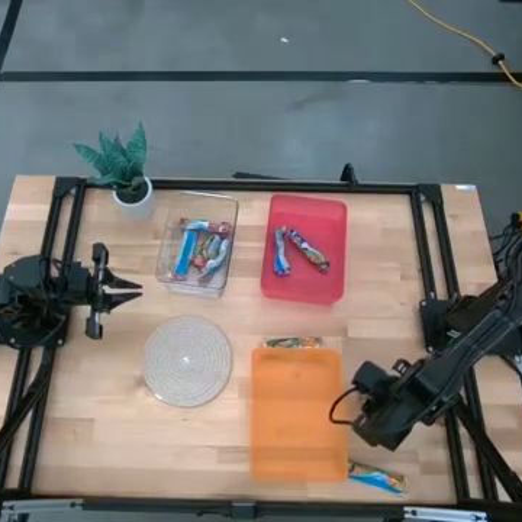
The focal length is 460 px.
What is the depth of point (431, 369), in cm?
72.2
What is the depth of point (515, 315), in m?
0.660
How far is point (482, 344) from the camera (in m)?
0.687
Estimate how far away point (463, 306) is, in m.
0.896
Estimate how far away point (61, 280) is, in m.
0.873
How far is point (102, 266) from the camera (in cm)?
90.5
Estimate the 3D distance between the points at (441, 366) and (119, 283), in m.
0.581
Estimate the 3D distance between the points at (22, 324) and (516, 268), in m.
0.889
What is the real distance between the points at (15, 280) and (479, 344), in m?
0.756
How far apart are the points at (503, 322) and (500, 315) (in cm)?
1.1
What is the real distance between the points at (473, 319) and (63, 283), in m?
0.785
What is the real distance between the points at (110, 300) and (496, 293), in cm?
69.1
